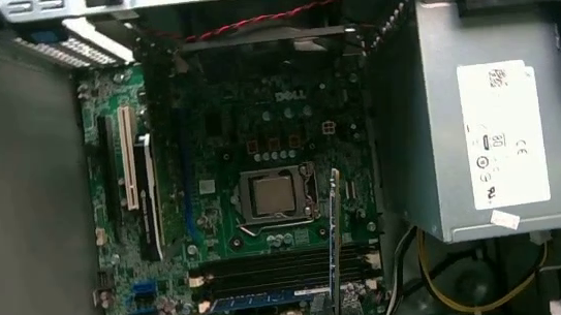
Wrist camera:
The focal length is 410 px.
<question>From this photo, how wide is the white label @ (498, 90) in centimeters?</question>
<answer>4.2 cm</answer>
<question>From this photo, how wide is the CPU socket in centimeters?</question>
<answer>4.7 cm</answer>
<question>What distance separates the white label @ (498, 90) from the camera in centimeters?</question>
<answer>22.1 cm</answer>
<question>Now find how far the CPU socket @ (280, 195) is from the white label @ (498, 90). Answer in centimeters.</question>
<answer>19.6 cm</answer>
